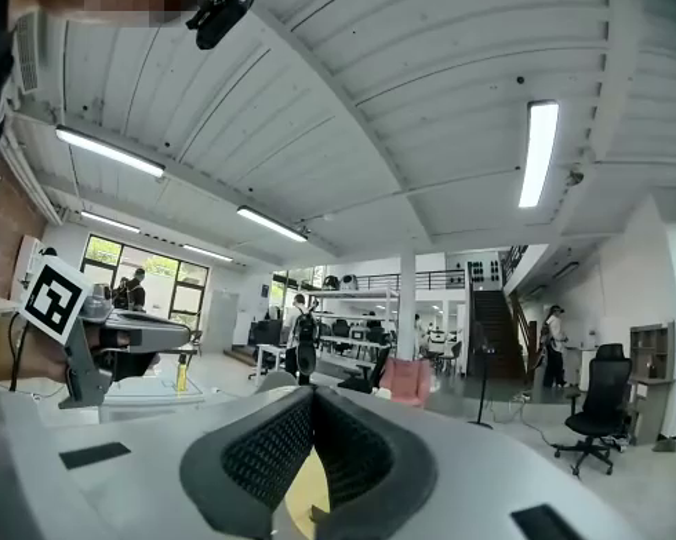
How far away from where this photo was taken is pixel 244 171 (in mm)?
2274

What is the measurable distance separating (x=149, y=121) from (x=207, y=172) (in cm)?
94.5

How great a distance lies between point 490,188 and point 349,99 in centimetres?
186.7

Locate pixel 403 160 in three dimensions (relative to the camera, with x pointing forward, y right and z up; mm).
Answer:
(2010, 681, 1120)

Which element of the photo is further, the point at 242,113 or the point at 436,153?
the point at 436,153

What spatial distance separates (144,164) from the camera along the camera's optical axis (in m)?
1.471

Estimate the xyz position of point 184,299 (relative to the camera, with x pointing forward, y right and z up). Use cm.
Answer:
(487.7, -426.2, -78.1)

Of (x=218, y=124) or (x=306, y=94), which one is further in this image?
(x=218, y=124)

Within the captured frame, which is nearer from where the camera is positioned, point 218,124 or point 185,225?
point 218,124

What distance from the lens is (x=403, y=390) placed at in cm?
253.1

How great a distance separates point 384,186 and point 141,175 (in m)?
3.322

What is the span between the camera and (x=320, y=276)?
19.468 ft

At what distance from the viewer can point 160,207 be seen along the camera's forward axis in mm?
2969

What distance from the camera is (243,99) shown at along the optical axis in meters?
1.371

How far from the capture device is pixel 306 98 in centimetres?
140.4

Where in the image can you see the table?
(301, 492)

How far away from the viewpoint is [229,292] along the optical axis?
5.418 m

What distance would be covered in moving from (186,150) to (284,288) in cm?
435.8
